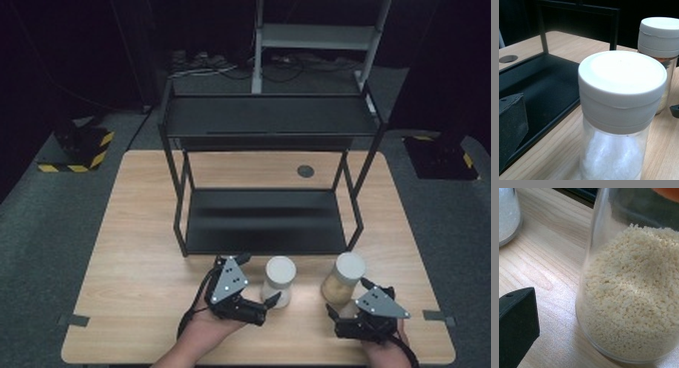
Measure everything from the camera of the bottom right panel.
Input: How far into the scene is the beige-grain jar seen at [645, 289], counting from the camera? [cm]
Output: 9.4 cm
Input: Let me know the depth of the point at [534, 188]. [cm]
Output: 26.1 cm
Input: The point at [507, 349] or the point at [625, 312]: which one is nearer the camera?
Output: the point at [507, 349]
Input: What's the z-distance of the point at [508, 235] from the camera? [cm]
Output: 19.3 cm
